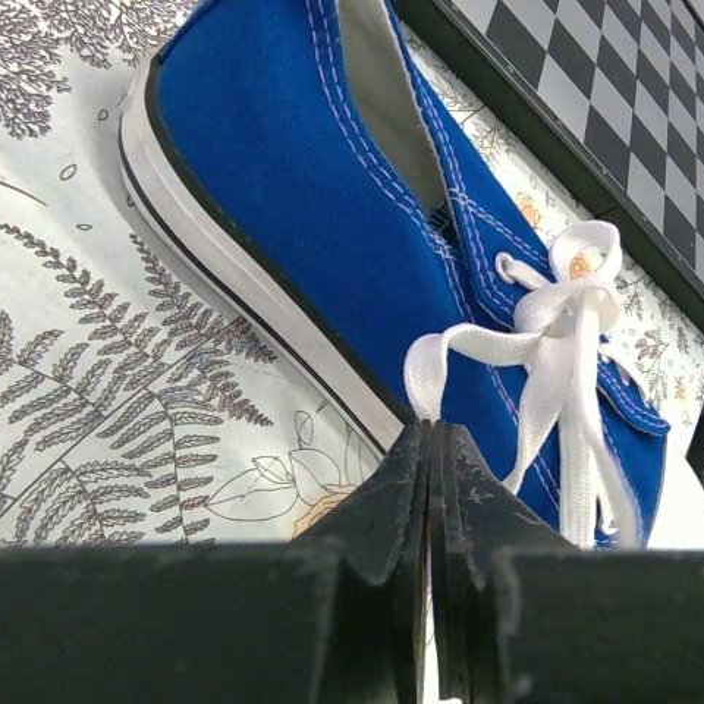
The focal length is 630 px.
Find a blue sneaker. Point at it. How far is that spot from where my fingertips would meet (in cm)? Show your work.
Where the fingertips would meet: at (438, 438), depth ≈ 14.9 cm
Blue sneaker: at (317, 189), depth ≈ 14.7 cm
Ahead = object depth - fingertip depth = 14.7 - 14.9 = -0.2 cm
Right of the fingertips ≈ -2.8 cm
Down from the fingertips ≈ -5.8 cm
Distance = √(ahead² + right² + down²) = √((-0.2)² + (-2.8)² + (-5.8)²) = 6.4 cm
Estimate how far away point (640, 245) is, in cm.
34.3
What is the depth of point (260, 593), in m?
0.032
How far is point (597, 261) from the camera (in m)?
0.185
